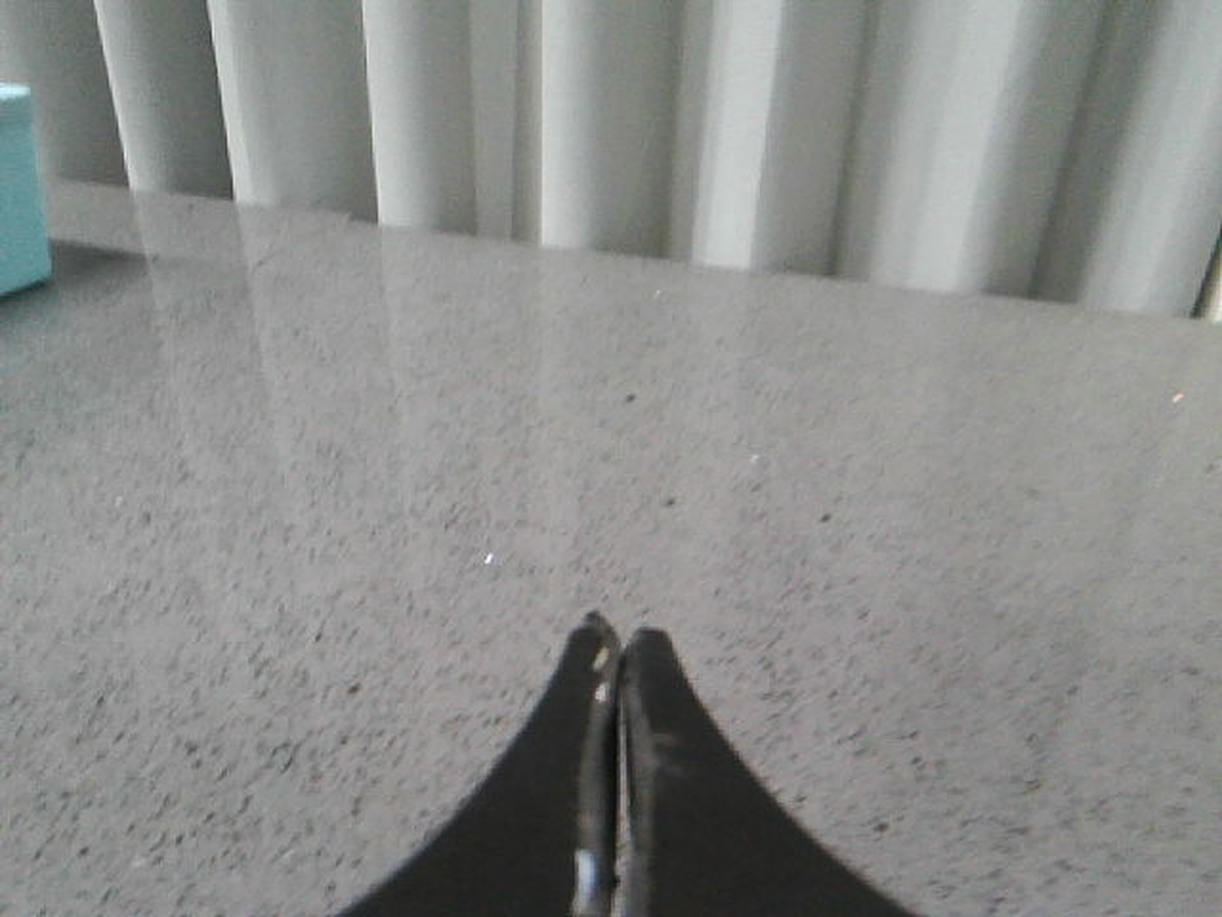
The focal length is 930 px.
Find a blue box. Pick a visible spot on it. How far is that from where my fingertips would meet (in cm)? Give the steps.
Where the fingertips would meet: at (623, 692), depth ≈ 11.7 cm
Blue box: at (23, 224), depth ≈ 52.1 cm
Forward = object depth - fingertip depth = 52.1 - 11.7 = 40.4 cm
Right of the fingertips ≈ -32.9 cm
Down from the fingertips ≈ -15.0 cm
Straight-line distance = √(forward² + right² + down²) = √(40.4² + (-32.9)² + (-15.0)²) = 54.2 cm
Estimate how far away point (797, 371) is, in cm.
47.7
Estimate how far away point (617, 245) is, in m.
0.677
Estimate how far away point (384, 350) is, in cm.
48.3
